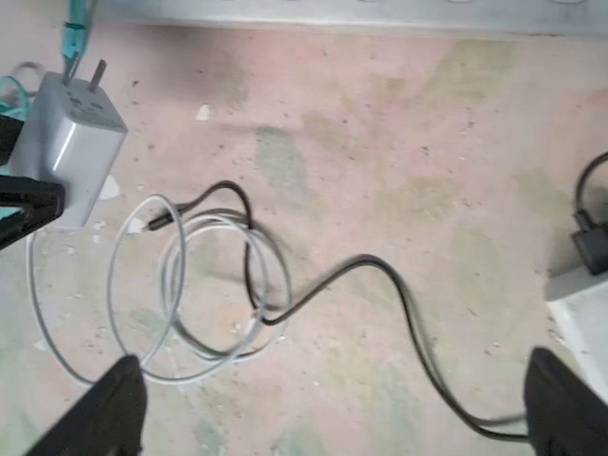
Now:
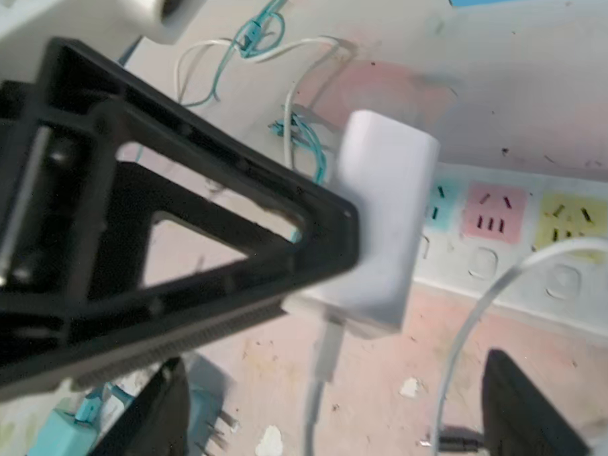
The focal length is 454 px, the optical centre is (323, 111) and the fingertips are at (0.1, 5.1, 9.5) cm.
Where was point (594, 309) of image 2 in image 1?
[319, 1]
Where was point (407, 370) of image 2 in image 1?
[201, 99]
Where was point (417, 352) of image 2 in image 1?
[205, 82]
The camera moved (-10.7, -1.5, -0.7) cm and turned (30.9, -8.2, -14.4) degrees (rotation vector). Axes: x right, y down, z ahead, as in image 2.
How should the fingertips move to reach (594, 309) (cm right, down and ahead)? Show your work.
In image 1: (319, 1)
Lens distortion: small
With the camera's turn undone = (319, 1) rotated by (-30.9, 8.2, 14.4) degrees = (382, 261)
Shift in x = 382 - 594 = -212 px
Pixels from centre = 382 - 323 = 59 px
Depth = (focal length * move right - pixels from centre * move ahead) / shift = (454 * (-10.7) - 59 * (-0.7)) / (-212) = (-4857.8 - (-41.3)) / (-212) = -4816.5 / (-212) = 22.7 cm
Right of the camera: about 13.5 cm
Down from the camera: about 9.2 cm
From the fingertips = (right, down, depth) - fingertips = (13.5, 9.2, 22.7) - (0.1, 5.1, 9.5) = (13.4, 4.1, 13.2) cm
Is that point where the fingertips would close? no
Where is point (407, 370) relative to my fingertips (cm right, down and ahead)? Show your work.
In image 1: (201, 99)
Lens distortion: small
With the camera's turn undone = (201, 99) rotated by (-30.9, 8.2, 14.4) degrees = (233, 333)
Shift in x = 233 - 407 = -174 px
Pixels from centre = 233 - 323 = -90 px
Depth = (focal length * move right - pixels from centre * move ahead) / shift = (454 * (-10.7) - (-90) * (-0.7)) / (-174) = (-4857.8 - 63) / (-174) = -4920.8 / (-174) = 28.3 cm
Right of the camera: about 5.2 cm
Down from the camera: about 15.0 cm
From the fingertips = (right, down, depth) - fingertips = (5.2, 15.0, 28.3) - (0.1, 5.1, 9.5) = (5.1, 9.9, 18.8) cm
Is that point where the fingertips would close? no
